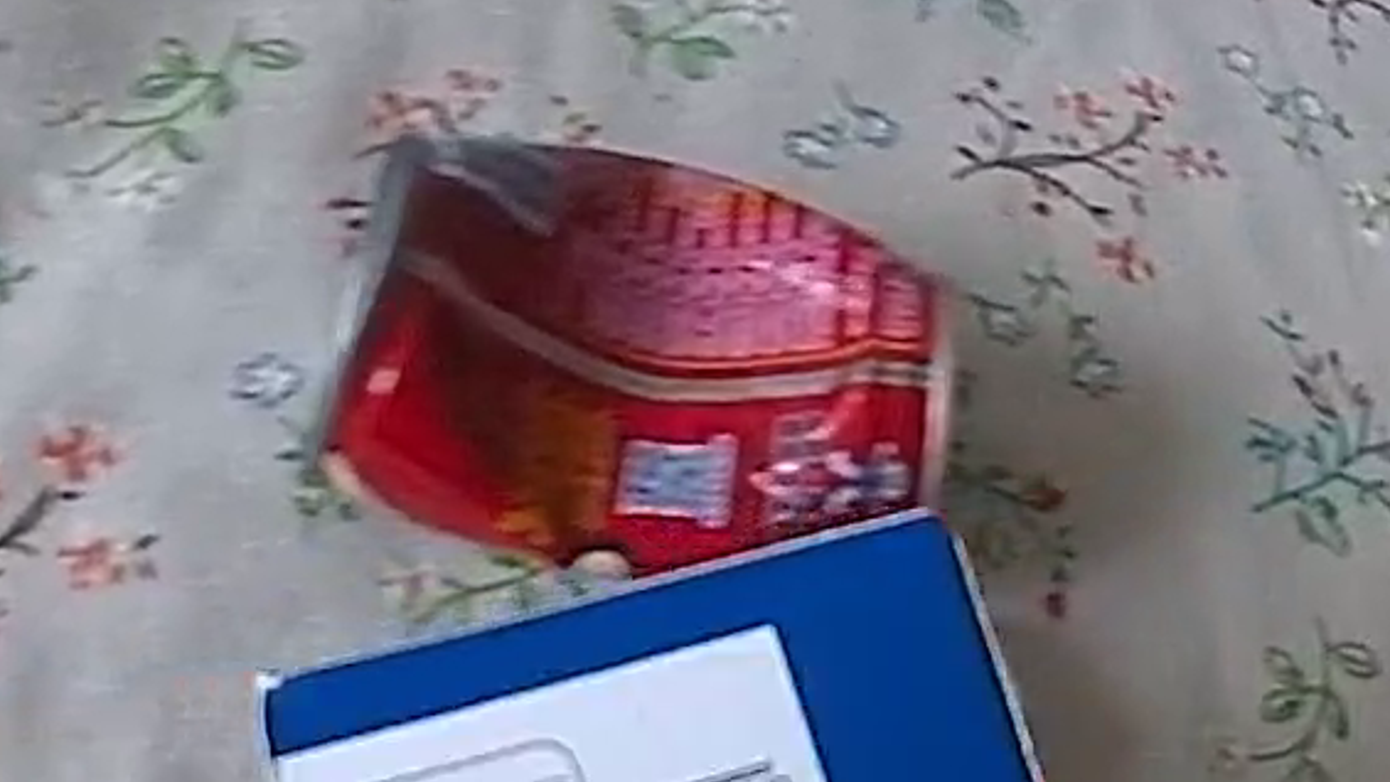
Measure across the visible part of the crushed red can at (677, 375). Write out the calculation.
True size ≈ 7.5 cm
Opposite edges: (359, 319), (947, 423)
Apparent size = √((947 − 359)² + (423 − 319)²) = 597 px
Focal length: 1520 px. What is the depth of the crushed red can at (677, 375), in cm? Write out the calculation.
Distance = focal length × true size ÷ apparent size = 1520 × 7.5 ÷ 597 = 19.1 cm
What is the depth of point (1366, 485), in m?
0.268
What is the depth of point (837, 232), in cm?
20.9
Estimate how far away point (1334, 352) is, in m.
0.280
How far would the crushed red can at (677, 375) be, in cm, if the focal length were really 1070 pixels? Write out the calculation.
Distance = focal length × true size ÷ apparent size = 1070 × 7.5 ÷ 597 = 13.4 cm
